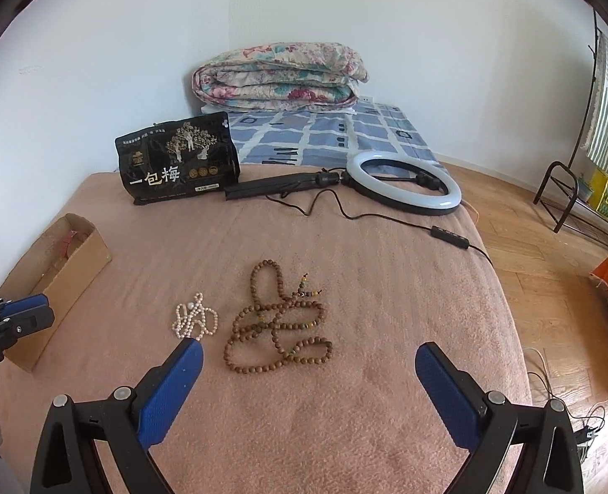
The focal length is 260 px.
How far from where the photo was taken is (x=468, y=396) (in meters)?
0.060

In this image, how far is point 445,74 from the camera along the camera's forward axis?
108.8 cm

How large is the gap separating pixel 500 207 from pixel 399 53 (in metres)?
1.039

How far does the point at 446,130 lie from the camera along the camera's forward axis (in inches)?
52.24

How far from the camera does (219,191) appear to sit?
1.537 ft

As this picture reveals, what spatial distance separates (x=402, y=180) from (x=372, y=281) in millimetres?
305

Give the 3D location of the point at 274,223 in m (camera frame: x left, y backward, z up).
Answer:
(0.046, -0.395, 0.037)

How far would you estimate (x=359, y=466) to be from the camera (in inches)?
6.16

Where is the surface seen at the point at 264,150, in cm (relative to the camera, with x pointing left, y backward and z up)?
(10.6, -65.4, 26.1)

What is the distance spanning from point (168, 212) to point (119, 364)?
29.1cm

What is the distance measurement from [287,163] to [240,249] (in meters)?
0.315

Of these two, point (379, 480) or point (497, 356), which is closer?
point (379, 480)

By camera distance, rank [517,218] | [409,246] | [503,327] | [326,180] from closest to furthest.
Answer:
[503,327], [409,246], [326,180], [517,218]

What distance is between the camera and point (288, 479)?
5.89 inches

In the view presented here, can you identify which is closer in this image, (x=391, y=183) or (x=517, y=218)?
(x=391, y=183)

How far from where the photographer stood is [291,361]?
0.234 m

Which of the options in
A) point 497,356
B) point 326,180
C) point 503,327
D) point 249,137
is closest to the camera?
point 497,356

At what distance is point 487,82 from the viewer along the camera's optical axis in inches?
40.31

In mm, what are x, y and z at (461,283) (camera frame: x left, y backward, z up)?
(-219, -307, -48)

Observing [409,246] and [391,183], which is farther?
[391,183]

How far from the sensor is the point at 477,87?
106.9cm

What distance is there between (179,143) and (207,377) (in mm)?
387

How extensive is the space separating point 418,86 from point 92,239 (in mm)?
1629
